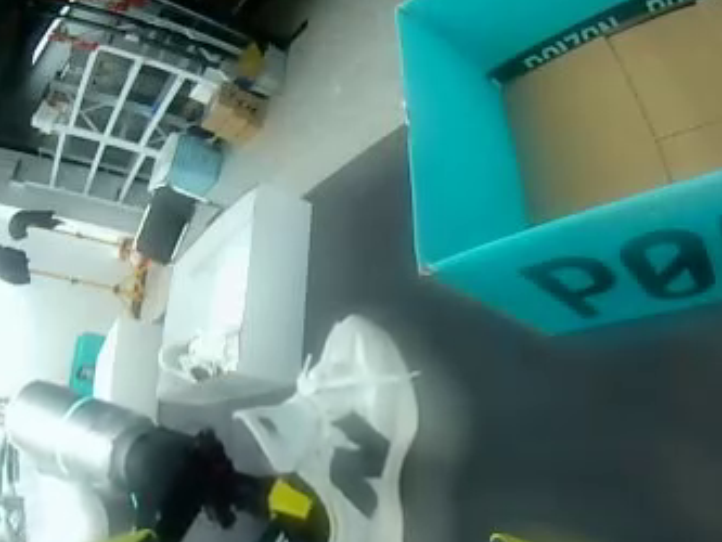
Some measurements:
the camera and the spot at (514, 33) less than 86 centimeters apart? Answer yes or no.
Yes.
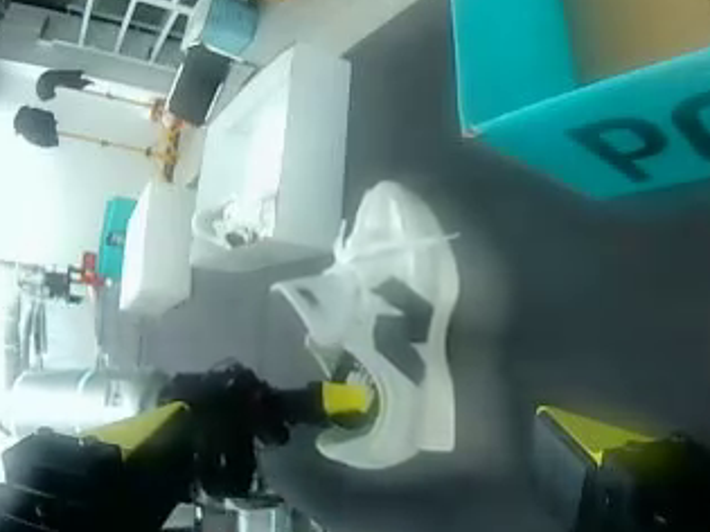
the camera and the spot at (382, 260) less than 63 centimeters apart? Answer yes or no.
Yes.
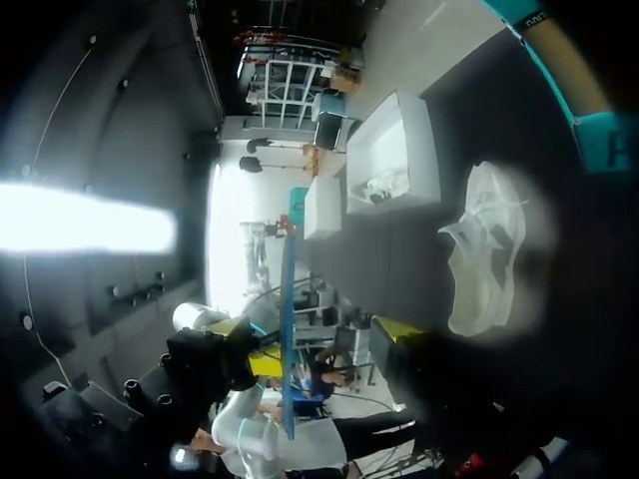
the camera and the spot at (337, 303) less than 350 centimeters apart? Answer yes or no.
Yes.
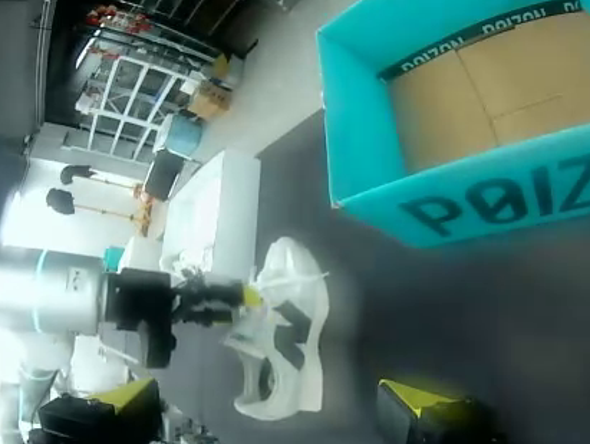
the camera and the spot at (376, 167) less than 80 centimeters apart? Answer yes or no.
Yes.
